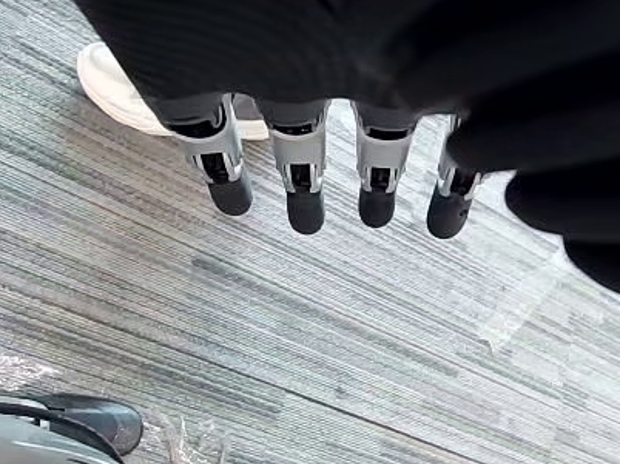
Pixel 227,344 or pixel 528,458: which one is farther away from the camera?
Answer: pixel 528,458
The grey carpet floor near 343,335 is how far from the camera? [millimetres] No need to be exact. Spell it out.
Answer: six hundred twenty-two millimetres
Find the distance between pixel 150,150 and the grey carpet floor near 343,335. [millimetres] No need to be exact. Spell it out.
Answer: three hundred thirty millimetres
